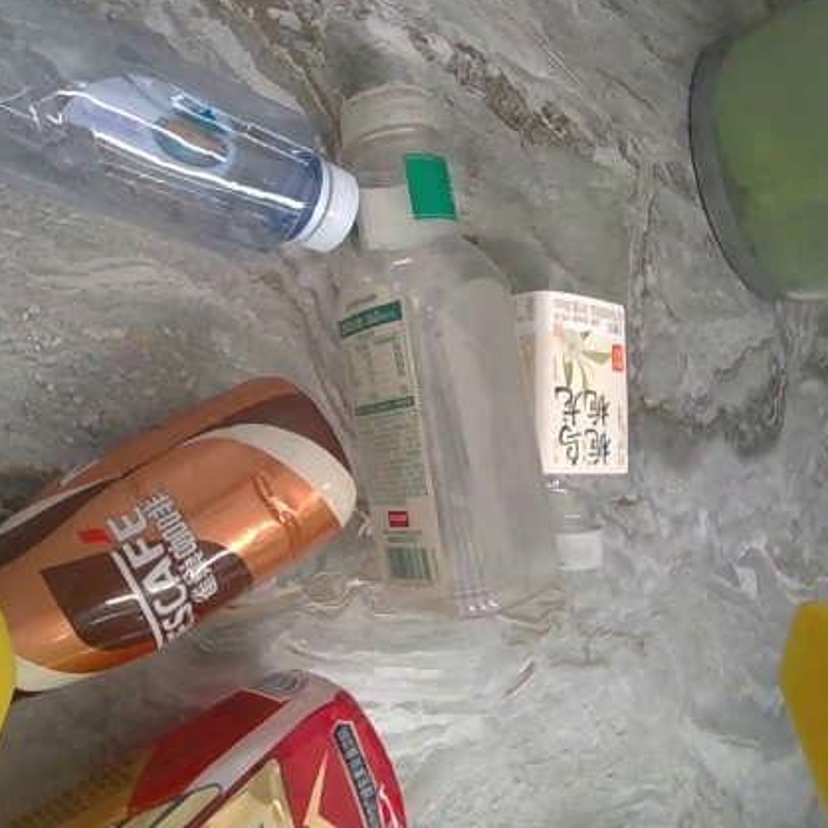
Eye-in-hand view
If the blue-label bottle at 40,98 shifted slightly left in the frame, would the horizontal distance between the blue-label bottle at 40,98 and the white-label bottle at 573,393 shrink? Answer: No.
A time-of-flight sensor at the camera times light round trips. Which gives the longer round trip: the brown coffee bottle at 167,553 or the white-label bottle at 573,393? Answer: The white-label bottle.
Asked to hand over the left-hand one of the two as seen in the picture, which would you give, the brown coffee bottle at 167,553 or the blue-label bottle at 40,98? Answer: The blue-label bottle.
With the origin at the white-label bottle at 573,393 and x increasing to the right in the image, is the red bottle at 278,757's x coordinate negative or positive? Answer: Negative.
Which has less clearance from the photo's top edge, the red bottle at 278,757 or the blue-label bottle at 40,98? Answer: The blue-label bottle.
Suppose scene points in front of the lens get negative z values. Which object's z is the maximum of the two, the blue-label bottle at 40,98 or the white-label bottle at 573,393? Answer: The blue-label bottle.
